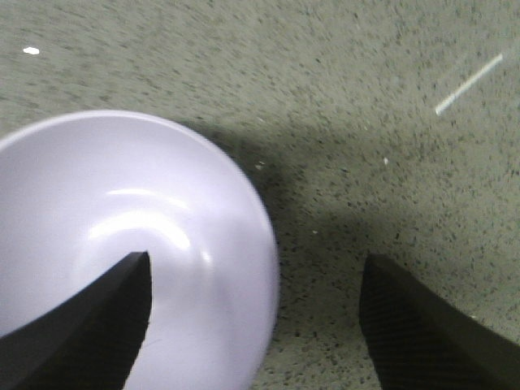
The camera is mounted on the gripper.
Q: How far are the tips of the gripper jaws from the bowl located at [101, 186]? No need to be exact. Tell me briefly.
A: The distance separating the bowl located at [101, 186] from the fingertips is 0.11m.
